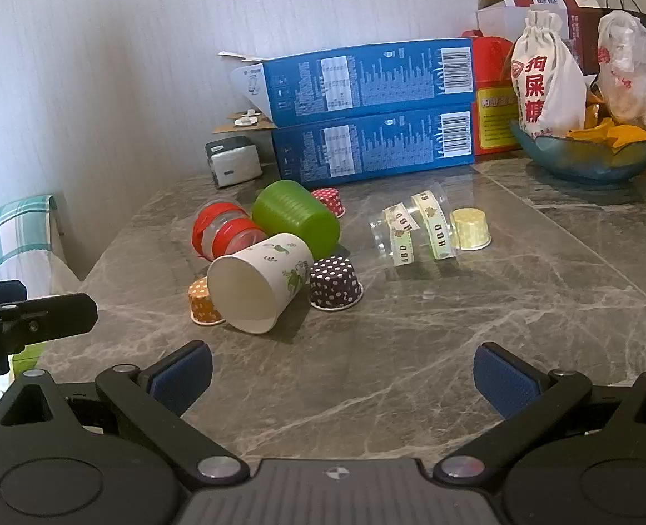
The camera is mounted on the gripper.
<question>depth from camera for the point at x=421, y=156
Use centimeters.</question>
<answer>61.9</answer>
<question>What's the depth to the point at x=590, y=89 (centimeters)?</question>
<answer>50.0</answer>
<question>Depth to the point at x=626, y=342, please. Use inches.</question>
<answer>9.7</answer>
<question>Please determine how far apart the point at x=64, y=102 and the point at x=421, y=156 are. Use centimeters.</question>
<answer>77.0</answer>
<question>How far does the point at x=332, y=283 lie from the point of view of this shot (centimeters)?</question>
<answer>35.1</answer>
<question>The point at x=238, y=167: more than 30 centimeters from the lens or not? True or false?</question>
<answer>True.</answer>
